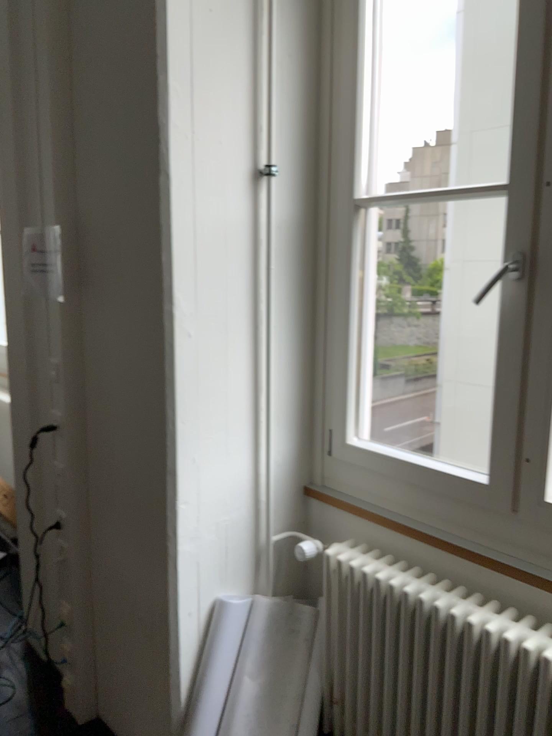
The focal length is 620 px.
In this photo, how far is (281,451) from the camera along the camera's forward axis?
75.7 inches

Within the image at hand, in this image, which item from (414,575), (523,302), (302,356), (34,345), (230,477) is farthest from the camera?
(34,345)

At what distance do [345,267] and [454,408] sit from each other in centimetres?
179

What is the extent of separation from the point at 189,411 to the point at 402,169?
1127mm

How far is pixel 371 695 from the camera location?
1760mm

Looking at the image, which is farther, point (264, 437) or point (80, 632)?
point (80, 632)

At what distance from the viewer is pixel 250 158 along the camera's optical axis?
171 cm

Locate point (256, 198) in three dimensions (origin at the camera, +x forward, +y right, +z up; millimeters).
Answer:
(1736, -53, 453)

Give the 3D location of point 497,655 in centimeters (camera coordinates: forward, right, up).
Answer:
(143, 51, -68)

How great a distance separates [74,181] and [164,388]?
0.76m

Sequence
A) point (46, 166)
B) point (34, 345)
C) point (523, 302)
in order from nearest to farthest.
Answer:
point (523, 302), point (46, 166), point (34, 345)

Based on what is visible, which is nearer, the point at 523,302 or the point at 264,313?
the point at 523,302

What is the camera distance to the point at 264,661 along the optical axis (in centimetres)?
184

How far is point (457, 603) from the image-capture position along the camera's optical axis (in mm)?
1538

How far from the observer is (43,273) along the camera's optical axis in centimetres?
232

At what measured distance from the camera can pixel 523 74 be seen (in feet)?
4.60

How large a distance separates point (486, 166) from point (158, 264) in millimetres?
966

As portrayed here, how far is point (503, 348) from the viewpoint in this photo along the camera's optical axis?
1.50m

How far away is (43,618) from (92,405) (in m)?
1.14

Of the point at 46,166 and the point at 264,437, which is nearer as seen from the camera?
the point at 264,437

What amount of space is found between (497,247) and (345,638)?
3.95 ft

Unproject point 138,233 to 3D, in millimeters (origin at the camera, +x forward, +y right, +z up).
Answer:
(1774, -392, 364)

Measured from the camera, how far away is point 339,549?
1849mm
